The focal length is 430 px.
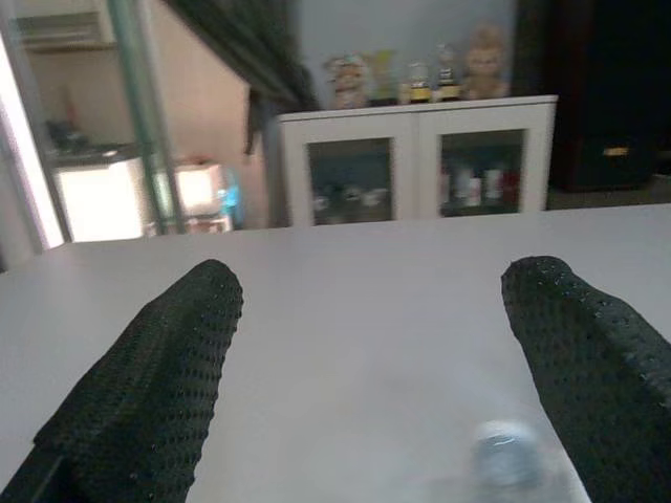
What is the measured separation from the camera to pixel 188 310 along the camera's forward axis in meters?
0.08

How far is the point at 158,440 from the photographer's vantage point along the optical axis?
6.3 cm

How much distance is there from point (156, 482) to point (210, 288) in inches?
1.41

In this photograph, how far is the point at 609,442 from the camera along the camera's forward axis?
66 millimetres

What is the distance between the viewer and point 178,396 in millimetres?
68

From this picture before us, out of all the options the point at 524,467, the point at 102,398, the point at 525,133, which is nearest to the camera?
the point at 102,398

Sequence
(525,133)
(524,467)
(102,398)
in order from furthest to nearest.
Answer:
(525,133) > (524,467) > (102,398)

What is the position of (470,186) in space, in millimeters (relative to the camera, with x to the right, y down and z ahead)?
(355, -176, 1146)

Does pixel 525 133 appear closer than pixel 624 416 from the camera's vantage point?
No

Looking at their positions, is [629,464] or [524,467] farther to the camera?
[524,467]

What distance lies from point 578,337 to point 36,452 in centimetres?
8.4

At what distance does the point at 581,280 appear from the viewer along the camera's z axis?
0.265 feet

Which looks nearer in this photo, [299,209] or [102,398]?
[102,398]

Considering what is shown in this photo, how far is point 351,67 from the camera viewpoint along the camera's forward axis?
122.7 centimetres

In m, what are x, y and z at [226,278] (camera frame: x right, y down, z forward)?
(-0.025, 0.006, 0.094)

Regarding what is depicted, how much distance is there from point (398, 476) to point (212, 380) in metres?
0.17

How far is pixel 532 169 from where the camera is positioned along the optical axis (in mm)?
1099

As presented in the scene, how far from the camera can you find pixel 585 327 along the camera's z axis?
0.237ft

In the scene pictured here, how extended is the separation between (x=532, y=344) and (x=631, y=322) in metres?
0.02

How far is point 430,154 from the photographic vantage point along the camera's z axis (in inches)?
42.80

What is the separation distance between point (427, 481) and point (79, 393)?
198 mm

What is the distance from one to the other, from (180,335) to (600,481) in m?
0.07

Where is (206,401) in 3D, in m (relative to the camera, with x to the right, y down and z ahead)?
(-0.024, 0.027, 0.077)
